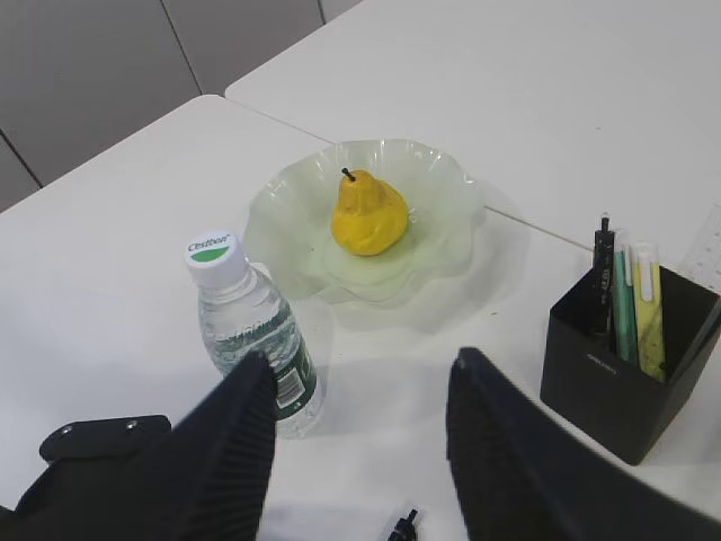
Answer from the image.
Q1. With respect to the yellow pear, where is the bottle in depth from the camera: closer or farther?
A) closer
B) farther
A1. A) closer

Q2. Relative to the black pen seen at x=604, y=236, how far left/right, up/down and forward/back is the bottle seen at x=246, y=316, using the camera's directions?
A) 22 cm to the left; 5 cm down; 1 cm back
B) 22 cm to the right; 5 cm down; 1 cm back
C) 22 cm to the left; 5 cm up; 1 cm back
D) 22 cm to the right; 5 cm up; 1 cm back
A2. A) 22 cm to the left; 5 cm down; 1 cm back

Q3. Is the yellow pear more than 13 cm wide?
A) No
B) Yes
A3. A) No

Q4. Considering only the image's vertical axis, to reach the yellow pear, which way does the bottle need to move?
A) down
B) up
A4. B) up

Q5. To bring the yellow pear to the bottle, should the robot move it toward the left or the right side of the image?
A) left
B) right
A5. A) left

